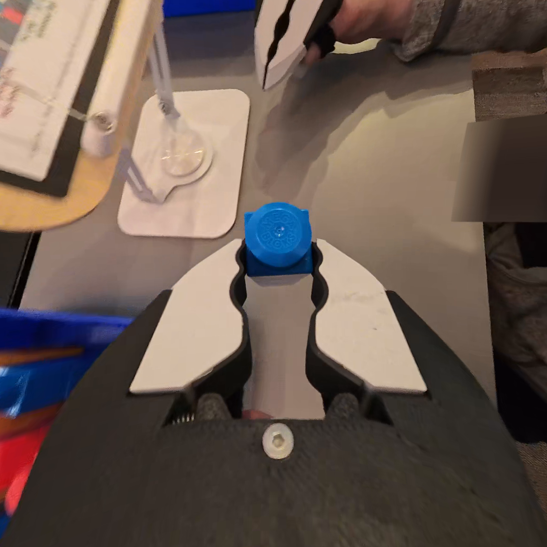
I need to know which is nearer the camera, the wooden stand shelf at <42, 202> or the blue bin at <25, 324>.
wooden stand shelf

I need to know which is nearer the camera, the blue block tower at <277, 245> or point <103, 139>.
blue block tower at <277, 245>

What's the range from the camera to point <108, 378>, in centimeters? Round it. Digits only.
7

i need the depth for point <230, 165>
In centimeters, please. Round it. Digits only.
34

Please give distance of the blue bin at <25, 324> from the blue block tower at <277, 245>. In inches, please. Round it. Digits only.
16

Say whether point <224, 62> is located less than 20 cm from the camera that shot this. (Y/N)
N.

